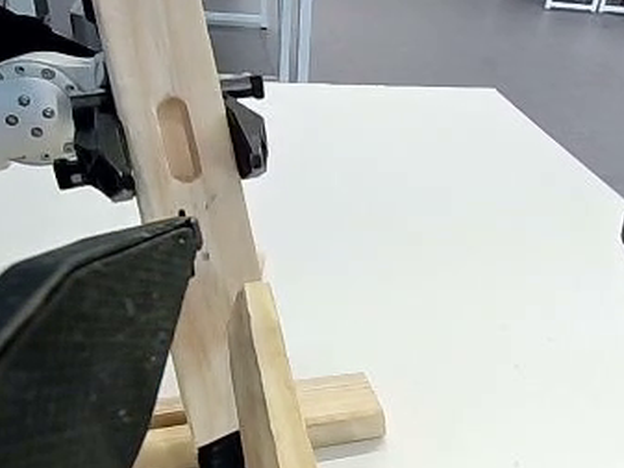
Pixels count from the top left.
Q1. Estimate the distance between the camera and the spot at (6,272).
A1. 0.075 m

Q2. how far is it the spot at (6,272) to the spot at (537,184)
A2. 0.594 m

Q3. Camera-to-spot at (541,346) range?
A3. 0.392 m

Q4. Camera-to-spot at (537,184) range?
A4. 0.593 m

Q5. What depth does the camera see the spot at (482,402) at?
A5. 0.352 m

